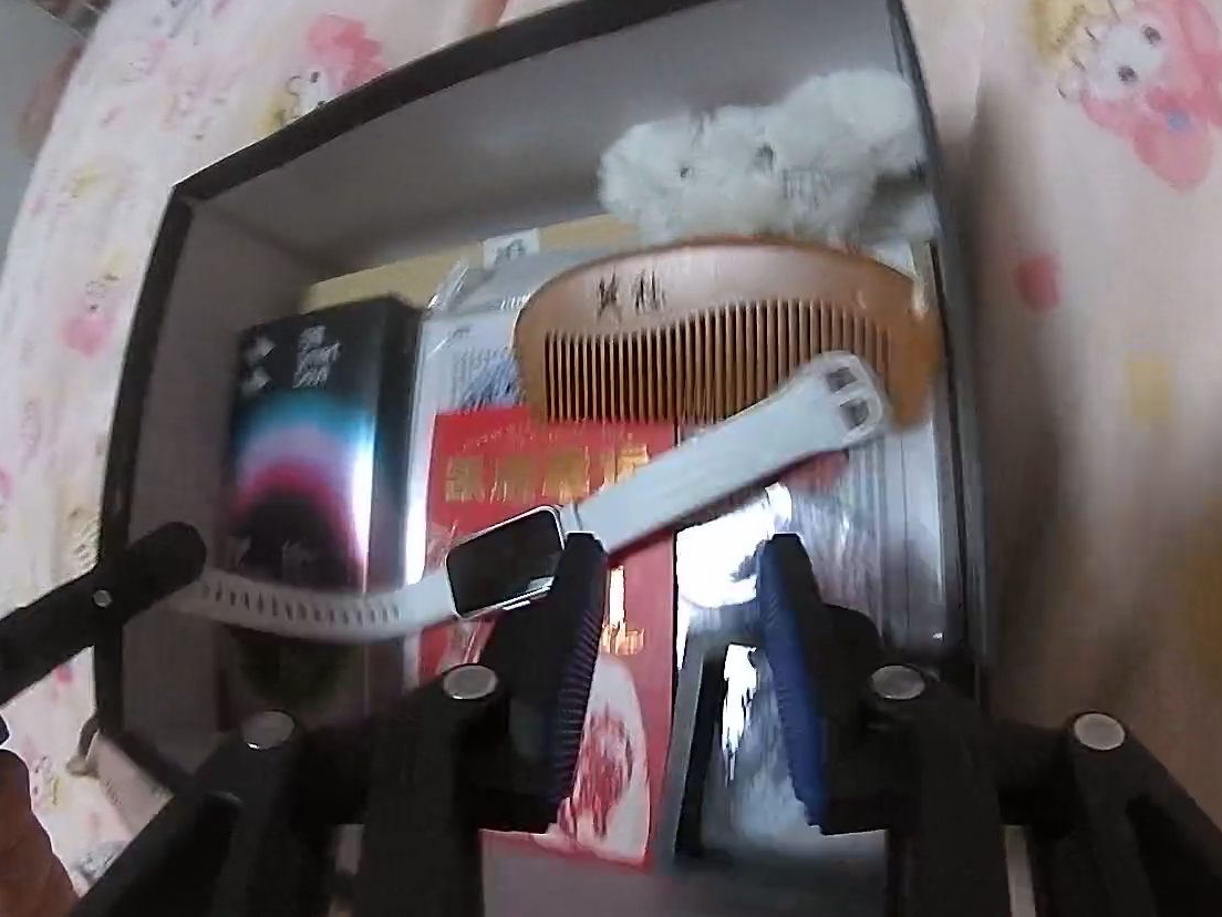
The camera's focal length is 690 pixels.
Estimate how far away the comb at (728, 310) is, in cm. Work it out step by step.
Physical span ≈ 4.8 cm
Edges: (728, 239), (728, 416)
Span in the image = 416 - 239 = 177 px
Depth = focal length * physical span / span in the image = 690 * 4.8 / 177 = 18.7 cm
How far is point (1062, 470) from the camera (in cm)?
16.2
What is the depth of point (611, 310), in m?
0.19
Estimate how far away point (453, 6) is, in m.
0.30
